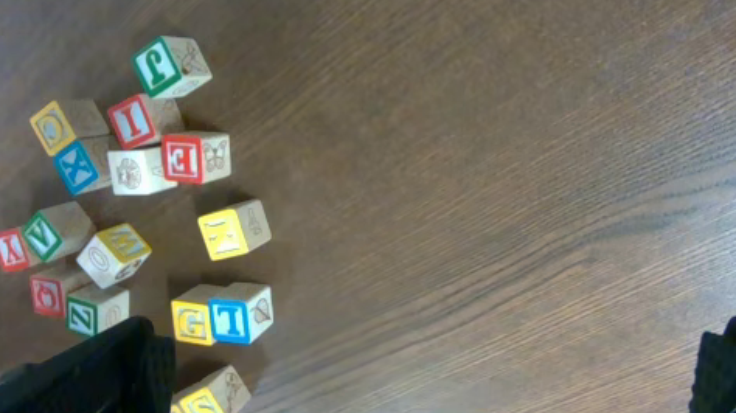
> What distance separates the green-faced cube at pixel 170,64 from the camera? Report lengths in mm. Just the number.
314
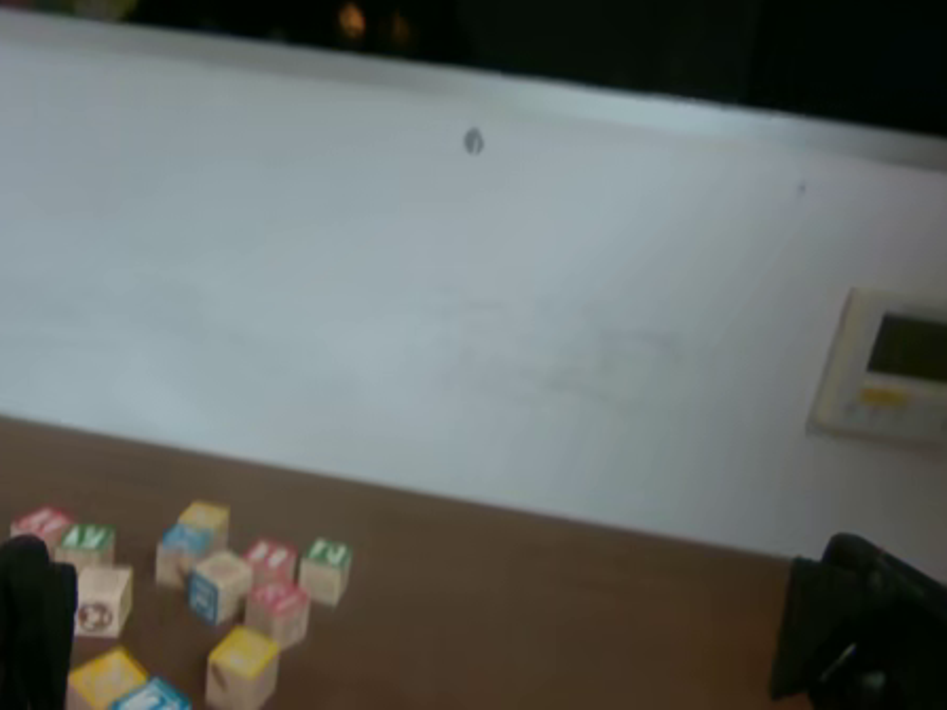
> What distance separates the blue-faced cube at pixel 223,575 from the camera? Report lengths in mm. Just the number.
455
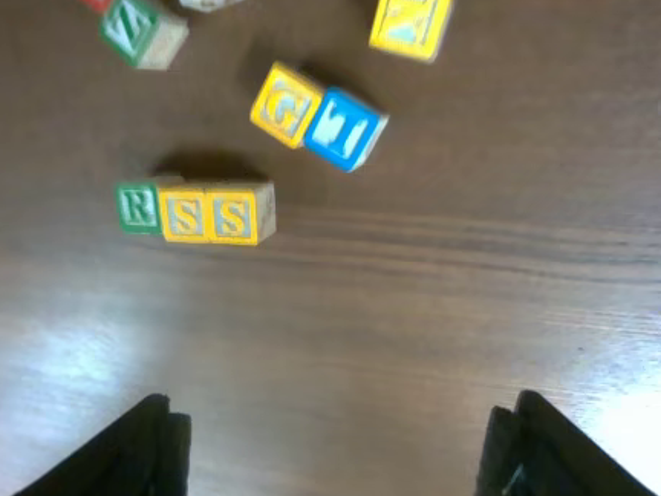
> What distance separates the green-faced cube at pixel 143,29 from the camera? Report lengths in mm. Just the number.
264
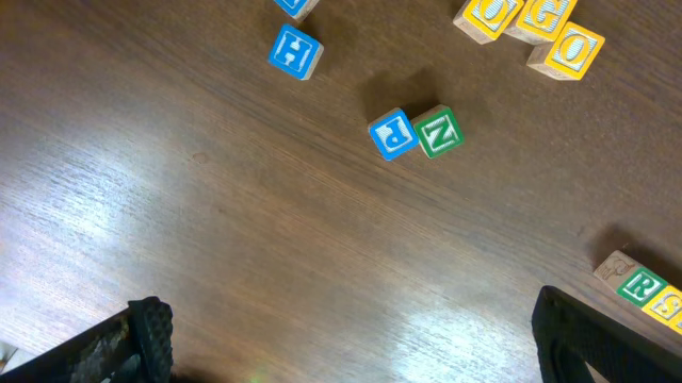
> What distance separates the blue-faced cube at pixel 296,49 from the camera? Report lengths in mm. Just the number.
254
